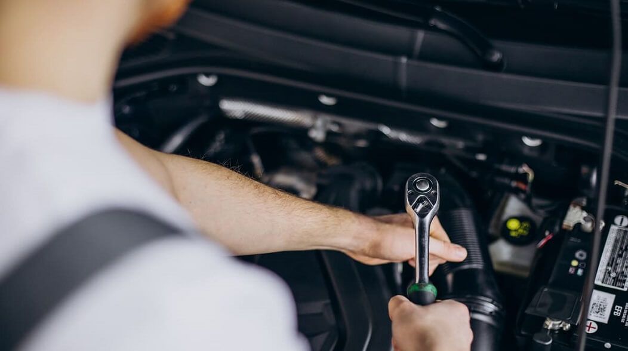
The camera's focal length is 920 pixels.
The width of the chrome ratchet head located at [422, 197] is forty millimetres.
The longest side of the chrome ratchet head located at [422, 197] is approximately sixty-three millimetres.
From the lens, the metal tool is about one thousand eighty-two millimetres away.
